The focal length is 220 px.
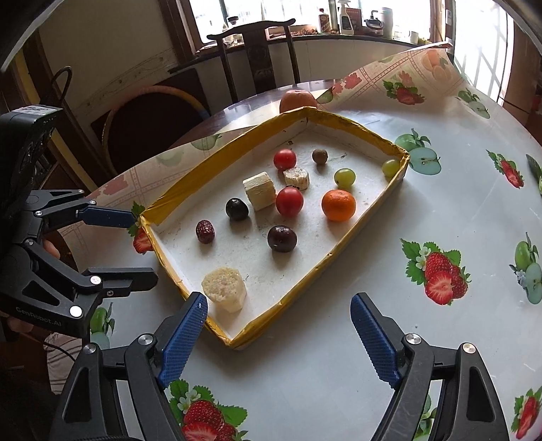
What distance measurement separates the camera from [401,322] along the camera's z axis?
0.497 ft

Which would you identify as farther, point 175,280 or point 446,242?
point 446,242

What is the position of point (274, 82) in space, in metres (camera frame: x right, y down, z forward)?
(0.011, -0.762, 1.032)

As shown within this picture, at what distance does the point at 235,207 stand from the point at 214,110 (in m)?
1.16

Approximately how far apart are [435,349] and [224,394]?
6.27 inches

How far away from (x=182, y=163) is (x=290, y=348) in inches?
11.74

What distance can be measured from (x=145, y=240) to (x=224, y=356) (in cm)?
19.8

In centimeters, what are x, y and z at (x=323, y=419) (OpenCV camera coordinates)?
(3.9, 15.0, 11.0)

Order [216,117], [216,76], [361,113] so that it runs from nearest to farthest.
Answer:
[361,113]
[216,117]
[216,76]

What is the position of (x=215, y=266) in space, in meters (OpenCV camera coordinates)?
(-0.057, 0.047, 0.217)

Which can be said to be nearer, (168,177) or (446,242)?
(446,242)

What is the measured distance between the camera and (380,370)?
6.6 centimetres

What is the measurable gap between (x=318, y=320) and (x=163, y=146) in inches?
54.32

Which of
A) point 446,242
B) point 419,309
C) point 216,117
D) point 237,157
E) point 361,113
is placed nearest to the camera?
point 419,309

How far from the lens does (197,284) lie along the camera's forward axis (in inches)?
8.13

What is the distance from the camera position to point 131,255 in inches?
10.17

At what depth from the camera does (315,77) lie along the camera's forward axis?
1.09 metres

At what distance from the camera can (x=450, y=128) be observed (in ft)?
0.86

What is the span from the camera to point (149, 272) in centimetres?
13.0

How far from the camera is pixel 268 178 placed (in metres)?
0.23

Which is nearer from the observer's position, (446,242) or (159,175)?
(446,242)

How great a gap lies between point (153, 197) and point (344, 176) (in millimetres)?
273

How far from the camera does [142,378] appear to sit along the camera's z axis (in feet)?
0.16
